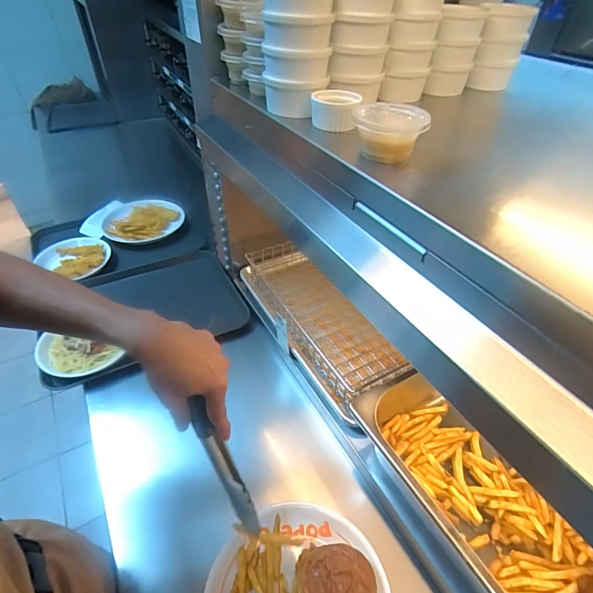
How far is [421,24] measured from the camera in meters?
0.478

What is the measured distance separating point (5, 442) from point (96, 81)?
166.9 cm

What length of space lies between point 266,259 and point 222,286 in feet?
0.391

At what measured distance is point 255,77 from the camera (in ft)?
1.692

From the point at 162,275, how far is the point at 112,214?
28.9 centimetres

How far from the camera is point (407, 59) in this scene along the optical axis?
1.641 feet

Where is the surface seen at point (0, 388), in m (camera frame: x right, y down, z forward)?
(-1.222, 0.381, 1.571)

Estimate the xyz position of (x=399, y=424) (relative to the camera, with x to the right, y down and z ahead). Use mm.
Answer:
(161, 201, 594)

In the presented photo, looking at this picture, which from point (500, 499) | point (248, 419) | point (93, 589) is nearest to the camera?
point (93, 589)

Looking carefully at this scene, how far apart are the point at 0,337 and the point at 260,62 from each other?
1.803 meters

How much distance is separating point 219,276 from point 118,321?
1.740ft

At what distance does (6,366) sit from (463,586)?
72.80 inches

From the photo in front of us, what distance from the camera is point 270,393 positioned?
0.831m

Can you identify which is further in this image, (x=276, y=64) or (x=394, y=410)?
(x=394, y=410)

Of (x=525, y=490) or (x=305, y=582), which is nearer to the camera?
(x=305, y=582)

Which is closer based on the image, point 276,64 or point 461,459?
point 276,64

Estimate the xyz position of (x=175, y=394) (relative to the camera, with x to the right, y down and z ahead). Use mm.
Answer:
(-122, 99, 384)

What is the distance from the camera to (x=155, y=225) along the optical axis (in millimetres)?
1032

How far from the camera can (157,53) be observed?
136.7 cm

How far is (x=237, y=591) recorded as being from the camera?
460 millimetres

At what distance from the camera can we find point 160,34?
1267mm

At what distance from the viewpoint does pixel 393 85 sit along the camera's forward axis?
1.712ft

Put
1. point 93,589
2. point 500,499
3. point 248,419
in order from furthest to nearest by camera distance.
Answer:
point 248,419 > point 500,499 > point 93,589
